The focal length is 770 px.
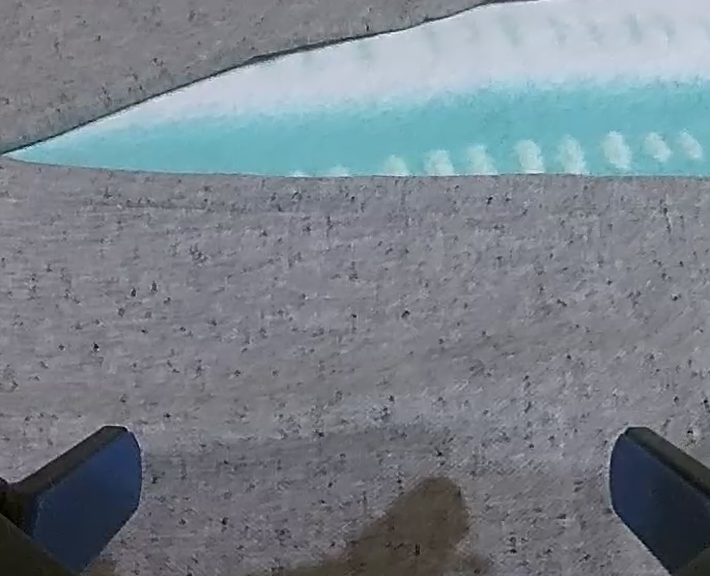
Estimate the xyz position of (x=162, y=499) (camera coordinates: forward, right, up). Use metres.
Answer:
(0.204, -0.054, -0.059)

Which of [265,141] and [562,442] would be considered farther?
[265,141]

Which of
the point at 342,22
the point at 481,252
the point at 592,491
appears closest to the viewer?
the point at 592,491

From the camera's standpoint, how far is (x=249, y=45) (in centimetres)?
31.4

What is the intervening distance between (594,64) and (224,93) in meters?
0.149

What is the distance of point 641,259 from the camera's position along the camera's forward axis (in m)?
0.238

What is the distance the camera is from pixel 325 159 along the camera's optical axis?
0.900 feet

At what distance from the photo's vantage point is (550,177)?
0.258 metres

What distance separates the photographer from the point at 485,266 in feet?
0.785

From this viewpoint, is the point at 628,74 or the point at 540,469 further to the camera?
the point at 628,74

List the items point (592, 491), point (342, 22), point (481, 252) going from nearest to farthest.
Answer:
1. point (592, 491)
2. point (481, 252)
3. point (342, 22)

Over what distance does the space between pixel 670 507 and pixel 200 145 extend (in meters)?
0.224

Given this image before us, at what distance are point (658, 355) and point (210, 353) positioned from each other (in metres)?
0.134

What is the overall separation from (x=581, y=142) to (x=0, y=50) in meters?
0.265

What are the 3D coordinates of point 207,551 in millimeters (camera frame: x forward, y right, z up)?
(197, -40, -71)

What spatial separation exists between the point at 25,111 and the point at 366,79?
146 mm

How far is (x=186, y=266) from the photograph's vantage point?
24.3cm

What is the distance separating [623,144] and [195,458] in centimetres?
18.4

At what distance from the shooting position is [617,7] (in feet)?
1.017

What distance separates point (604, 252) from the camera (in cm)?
24.0

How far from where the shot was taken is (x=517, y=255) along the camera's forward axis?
0.241m

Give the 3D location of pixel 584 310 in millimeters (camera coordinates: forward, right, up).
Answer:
(229, 70, -7)
